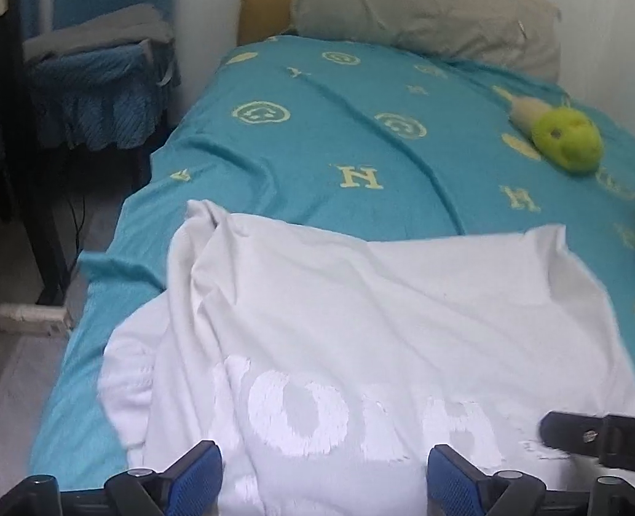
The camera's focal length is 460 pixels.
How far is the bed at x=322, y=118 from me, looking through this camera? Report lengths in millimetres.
594 mm
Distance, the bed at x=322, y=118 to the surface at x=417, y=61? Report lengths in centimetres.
53.2 cm
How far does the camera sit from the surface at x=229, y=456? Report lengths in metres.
0.161 m
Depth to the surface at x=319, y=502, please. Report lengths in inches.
6.0 in
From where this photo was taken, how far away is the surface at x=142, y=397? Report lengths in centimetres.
19.9 cm
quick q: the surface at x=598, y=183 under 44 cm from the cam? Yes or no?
no
